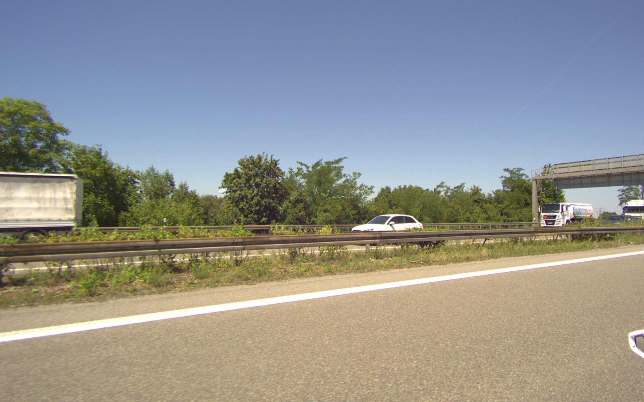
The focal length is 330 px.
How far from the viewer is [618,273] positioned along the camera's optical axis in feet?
25.1

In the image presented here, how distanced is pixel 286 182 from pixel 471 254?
27984 mm

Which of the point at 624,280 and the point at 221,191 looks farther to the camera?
the point at 221,191

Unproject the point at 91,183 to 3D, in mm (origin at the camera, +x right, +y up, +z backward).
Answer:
(-11742, 973, -16657)

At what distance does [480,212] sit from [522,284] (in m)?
43.1

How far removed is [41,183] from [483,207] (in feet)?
155

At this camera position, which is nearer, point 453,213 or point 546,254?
point 546,254

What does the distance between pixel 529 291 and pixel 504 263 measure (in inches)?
125

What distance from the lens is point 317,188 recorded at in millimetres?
35425

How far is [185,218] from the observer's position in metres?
27.6

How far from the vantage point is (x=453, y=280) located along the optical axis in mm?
6680

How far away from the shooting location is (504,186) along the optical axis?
191ft

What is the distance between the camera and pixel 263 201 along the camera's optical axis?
29670 millimetres

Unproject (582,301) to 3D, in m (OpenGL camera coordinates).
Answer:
(4.18, -1.53, -5.35)

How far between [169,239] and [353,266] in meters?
4.11

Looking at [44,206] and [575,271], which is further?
[44,206]

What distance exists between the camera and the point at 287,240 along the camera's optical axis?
26.4 feet

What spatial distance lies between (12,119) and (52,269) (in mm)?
24600

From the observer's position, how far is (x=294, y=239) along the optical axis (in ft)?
27.0

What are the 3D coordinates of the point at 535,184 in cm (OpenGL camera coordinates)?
(3666, 317, -5740)

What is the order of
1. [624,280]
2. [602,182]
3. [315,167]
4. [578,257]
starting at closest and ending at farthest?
[624,280] < [578,257] < [315,167] < [602,182]

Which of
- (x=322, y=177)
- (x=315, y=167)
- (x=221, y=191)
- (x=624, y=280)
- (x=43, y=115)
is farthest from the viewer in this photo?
(x=315, y=167)

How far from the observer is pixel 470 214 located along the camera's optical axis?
44719mm
